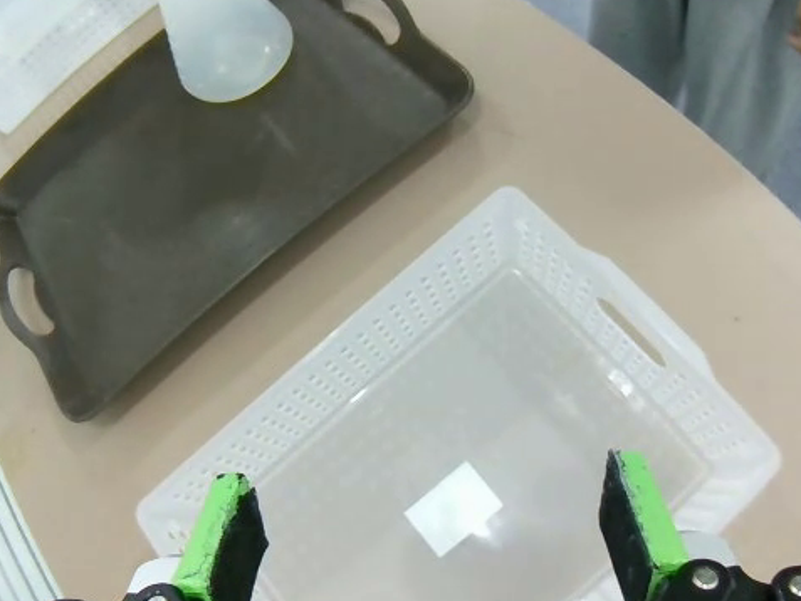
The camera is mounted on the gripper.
1. Is the small white label at x=455, y=512's width under 2.4 cm? Write 1 for yes and 0 for no.
0
2. Which sits closer to the camera, the white basket at x=504, y=294 or the tray at x=157, y=197, in this frame?
The white basket
3. How much distance separates the camera from the small white label at x=455, y=512?
About 36.3 cm
